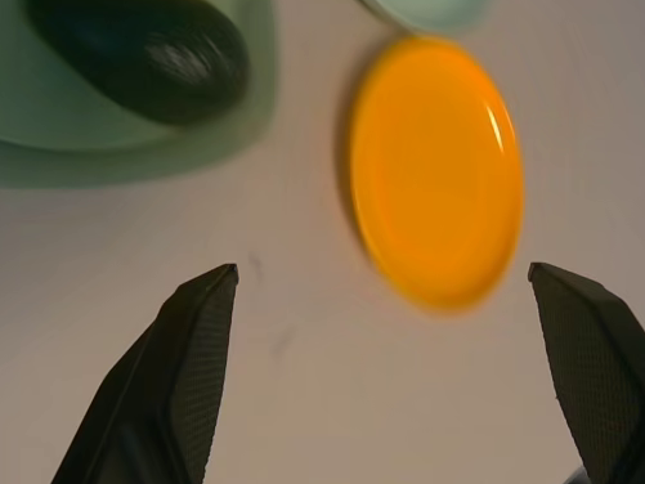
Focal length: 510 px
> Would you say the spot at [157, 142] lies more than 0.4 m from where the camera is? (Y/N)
N
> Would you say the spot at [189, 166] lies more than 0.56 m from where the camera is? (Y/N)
N
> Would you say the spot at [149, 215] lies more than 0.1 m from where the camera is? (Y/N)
Y
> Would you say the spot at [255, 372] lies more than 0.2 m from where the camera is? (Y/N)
Y
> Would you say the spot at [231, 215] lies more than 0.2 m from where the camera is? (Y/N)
Y
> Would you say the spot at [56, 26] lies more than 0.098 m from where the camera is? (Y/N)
Y
